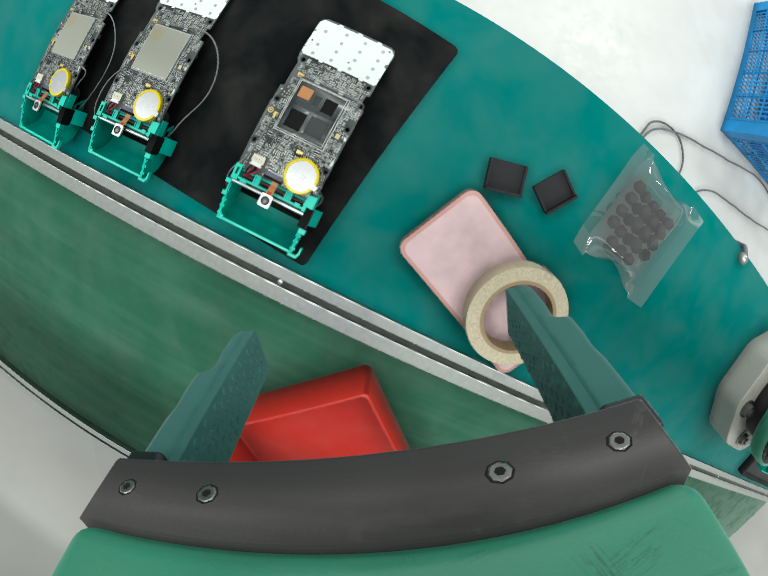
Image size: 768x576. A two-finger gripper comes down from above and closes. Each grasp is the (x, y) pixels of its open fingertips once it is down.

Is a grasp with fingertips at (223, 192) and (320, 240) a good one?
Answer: No

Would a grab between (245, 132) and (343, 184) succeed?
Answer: Yes

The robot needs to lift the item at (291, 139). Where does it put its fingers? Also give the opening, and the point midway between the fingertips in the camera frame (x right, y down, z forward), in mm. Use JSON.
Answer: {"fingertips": [[253, 112], [358, 156]], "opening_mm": 83, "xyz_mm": [-55, -108, 253]}

